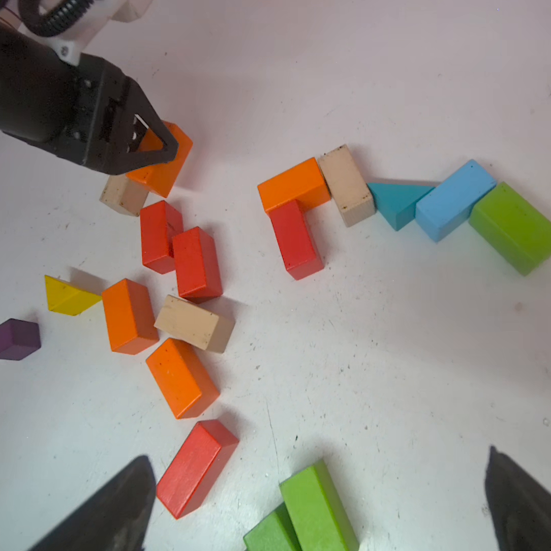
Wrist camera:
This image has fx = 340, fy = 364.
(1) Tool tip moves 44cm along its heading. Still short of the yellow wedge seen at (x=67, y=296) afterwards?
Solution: No.
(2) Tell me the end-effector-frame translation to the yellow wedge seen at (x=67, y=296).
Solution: 25.6cm left, then 7.7cm down, then 23.0cm forward.
